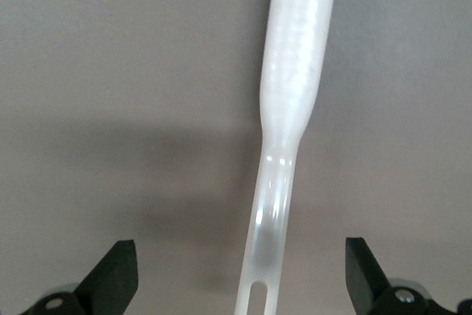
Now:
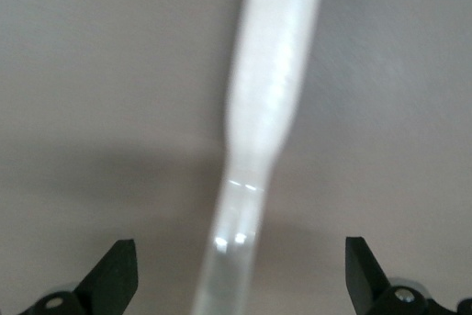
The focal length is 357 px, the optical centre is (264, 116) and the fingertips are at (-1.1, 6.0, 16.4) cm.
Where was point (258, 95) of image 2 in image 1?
[286, 84]
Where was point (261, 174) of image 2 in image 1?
[290, 154]
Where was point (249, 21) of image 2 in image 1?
[274, 19]
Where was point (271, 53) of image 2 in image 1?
[295, 46]
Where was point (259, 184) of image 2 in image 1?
[289, 161]
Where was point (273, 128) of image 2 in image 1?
[299, 111]
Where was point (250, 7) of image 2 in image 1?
[275, 7]
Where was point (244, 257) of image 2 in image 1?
[279, 228]
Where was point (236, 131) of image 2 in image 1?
[269, 116]
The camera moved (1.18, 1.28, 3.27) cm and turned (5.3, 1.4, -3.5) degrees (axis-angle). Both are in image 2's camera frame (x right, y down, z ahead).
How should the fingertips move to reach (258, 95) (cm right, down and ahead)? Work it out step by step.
Same point in image 1: (286, 84)
Lens distortion: small
Without the rotation = (286, 84) rotated by (-5.3, -1.4, 3.5) degrees = (278, 118)
Disparity in y = 118 − 95 = 23 px
Pixels from centre = 118 − 116 = 2 px
Depth = (focal length × move down − pixels from centre × move ahead) / disparity = (357 × 1.28 − 2 × 3.27) / 23 = (456.96 − 6.54) / 23 = 450.42 / 23 = 19.6 cm
Right of the camera = (x − centre x) × depth / focal length = (258 − 264) × 19.6 / 357 = -0.3 cm
Down from the camera = (y − centre y) × depth / focal length = (95 − 116) × 19.6 / 357 = -1.2 cm
From the fingertips = (right, down, depth) − fingertips = (-0.3, -1.2, 19.6) − (-1.1, 6.0, 16.4) = (0.8, -7.2, 3.2) cm
Between the fingers? no
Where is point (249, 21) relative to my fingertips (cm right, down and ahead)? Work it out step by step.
Same point in image 1: (274, 19)
Lens distortion: small
Without the rotation = (274, 19) rotated by (-5.3, -1.4, 3.5) degrees = (270, 54)
Disparity in y = 54 − 21 = 33 px
Pixels from centre = 54 − 116 = -62 px
Depth = (focal length × move down − pixels from centre × move ahead) / disparity = (357 × 1.28 − (-62) × 3.27) / 33 = (456.96 − (-202.74)) / 33 = 659.7 / 33 = 20.0 cm
Right of the camera = (x − centre x) × depth / focal length = (249 − 264) × 20.0 / 357 = -0.8 cm
Down from the camera = (y − centre y) × depth / focal length = (21 − 116) × 20.0 / 357 = -5.3 cm
From the fingertips = (right, down, depth) − fingertips = (-0.8, -5.3, 20.0) − (-1.1, 6.0, 16.4) = (0.3, -11.3, 3.6) cm
Between the fingers? no
